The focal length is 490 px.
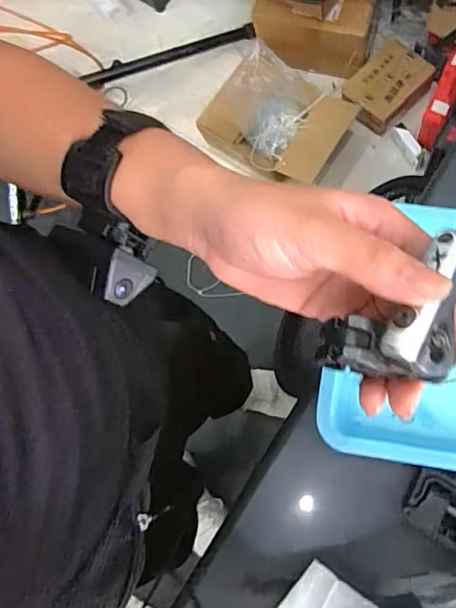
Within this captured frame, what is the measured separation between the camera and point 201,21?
161.2 centimetres

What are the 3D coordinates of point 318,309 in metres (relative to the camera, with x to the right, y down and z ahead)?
(0.052, 0.000, 0.272)

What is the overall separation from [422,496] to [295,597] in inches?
5.23

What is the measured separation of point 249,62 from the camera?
1241 mm

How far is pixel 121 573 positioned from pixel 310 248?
326mm

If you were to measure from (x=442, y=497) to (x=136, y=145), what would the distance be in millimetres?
365

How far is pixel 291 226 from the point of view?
0.205m

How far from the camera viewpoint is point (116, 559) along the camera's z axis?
42.3cm

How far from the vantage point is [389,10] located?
1270mm

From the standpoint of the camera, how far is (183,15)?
161.8 cm

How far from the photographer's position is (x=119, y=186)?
28.0 centimetres

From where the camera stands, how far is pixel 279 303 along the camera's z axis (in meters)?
0.275

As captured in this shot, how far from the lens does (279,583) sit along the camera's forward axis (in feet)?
1.520

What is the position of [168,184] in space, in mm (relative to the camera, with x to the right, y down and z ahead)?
(-28, -64, 258)

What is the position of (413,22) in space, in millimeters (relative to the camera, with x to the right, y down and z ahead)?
(604, -935, 1402)
